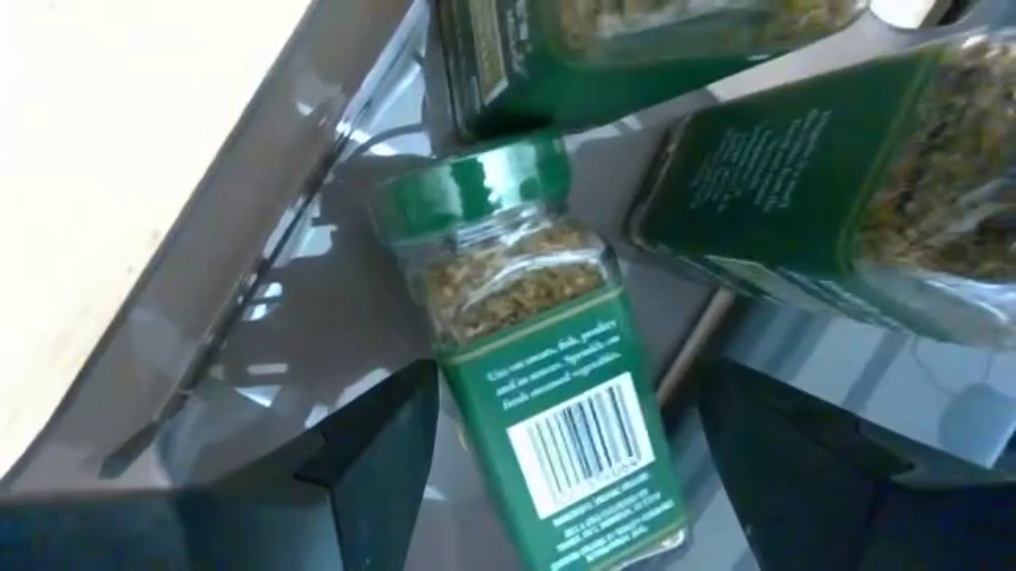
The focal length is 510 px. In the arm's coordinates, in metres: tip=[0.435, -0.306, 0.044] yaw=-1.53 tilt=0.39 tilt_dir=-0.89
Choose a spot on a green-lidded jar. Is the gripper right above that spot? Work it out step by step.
Green-lidded jar: pixel (546, 381)
Going straight down, the gripper lands at: (559, 376)
Gap right in the picture ≈ -0.006 m
Gap up in the picture ≈ 0.001 m
Picture right, in the arm's axes = (cos(yaw), sin(yaw)) = (cos(-1.53), sin(-1.53)) = (0.041, -0.999)
Picture up, in the arm's axes = (-sin(yaw), cos(yaw)) = (0.999, 0.041)
Move = gap right × picture right + gap up × picture up = -0.006 × (0.041, -0.999) + 0.001 × (0.999, 0.041) = (0.001, 0.006) m
New position = tip + move = (0.435, -0.306) + (0.001, 0.006) = (0.436, -0.300) m
Distance to move = √(0.001² + 0.006²) = 0.006 m
Lined up (within 0.02 m)? 0.006 < 0.02, so yes
